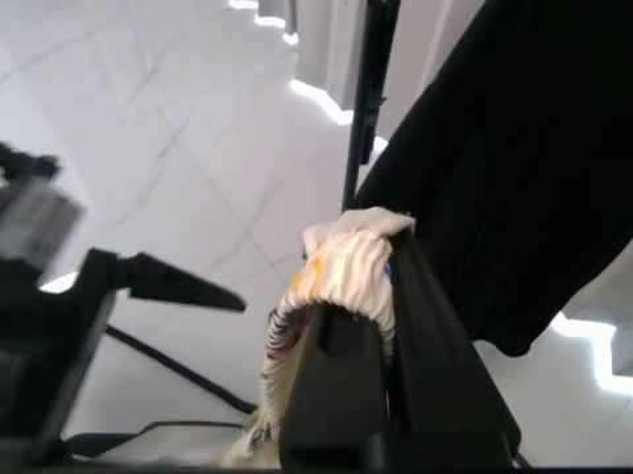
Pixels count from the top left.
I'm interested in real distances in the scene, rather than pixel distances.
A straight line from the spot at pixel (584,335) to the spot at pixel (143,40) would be 1.83 metres long.
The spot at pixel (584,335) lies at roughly 1.01 metres from the camera.
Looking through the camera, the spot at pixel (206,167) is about 1.33 metres away.
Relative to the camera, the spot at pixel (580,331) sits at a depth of 1.02 metres.
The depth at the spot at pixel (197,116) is 1.46 metres.
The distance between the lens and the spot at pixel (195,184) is 1.29 metres.
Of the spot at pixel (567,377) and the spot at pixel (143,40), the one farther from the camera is the spot at pixel (143,40).
